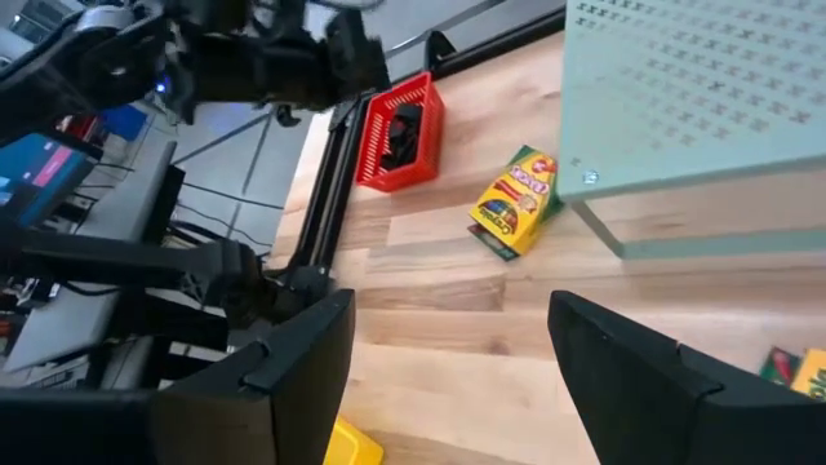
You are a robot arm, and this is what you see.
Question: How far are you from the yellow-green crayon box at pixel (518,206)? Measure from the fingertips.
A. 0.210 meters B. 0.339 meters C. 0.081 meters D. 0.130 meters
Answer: B.

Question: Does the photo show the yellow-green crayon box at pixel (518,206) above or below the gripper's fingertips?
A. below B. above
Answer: B.

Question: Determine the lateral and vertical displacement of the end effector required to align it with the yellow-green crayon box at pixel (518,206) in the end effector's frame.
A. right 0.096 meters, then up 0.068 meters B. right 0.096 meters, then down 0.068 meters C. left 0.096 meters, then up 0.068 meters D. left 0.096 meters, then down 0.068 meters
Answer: B.

